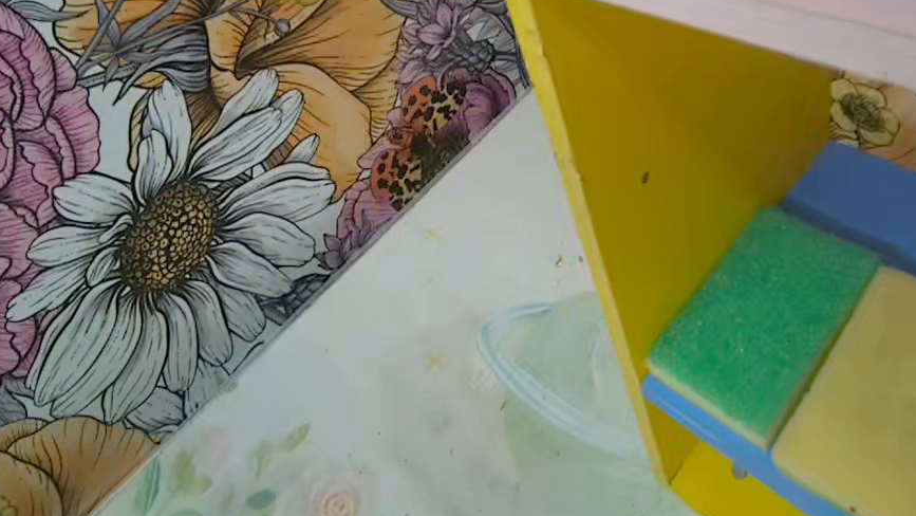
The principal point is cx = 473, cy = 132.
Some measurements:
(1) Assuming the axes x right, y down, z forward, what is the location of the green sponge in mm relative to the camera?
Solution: (143, 81, 365)
